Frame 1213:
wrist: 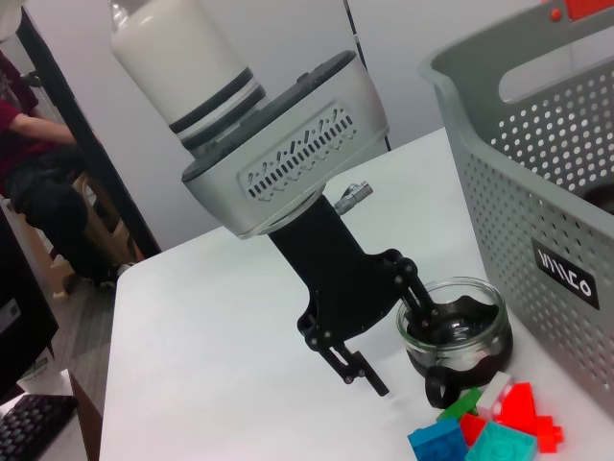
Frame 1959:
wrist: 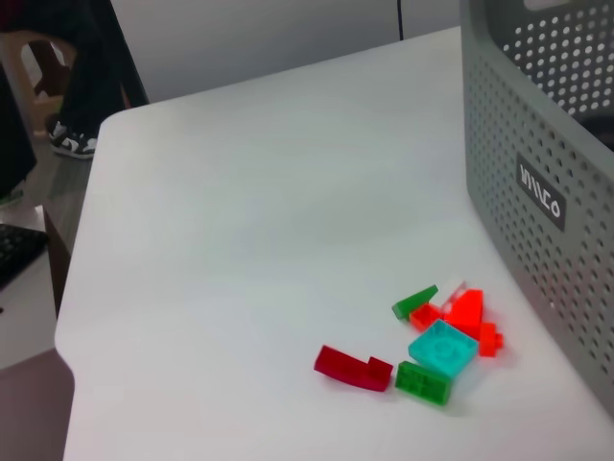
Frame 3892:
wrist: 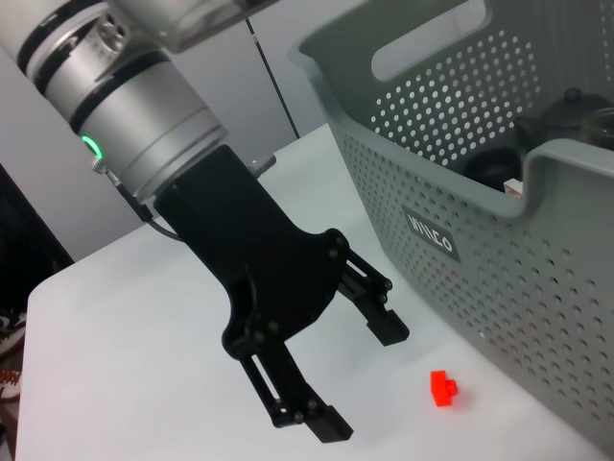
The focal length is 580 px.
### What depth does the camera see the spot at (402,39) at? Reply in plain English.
The spot at (402,39) sits about 86.9 centimeters away.

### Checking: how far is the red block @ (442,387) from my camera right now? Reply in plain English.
Depth: 36.1 centimeters.

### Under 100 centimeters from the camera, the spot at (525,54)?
Yes

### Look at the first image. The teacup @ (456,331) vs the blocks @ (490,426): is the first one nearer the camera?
No

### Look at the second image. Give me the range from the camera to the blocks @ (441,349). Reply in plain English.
Estimated at 37.0 centimeters.

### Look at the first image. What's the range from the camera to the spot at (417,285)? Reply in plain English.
That's 37.3 centimeters.

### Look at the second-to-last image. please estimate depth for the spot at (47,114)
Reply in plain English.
Its depth is about 254.9 centimeters.

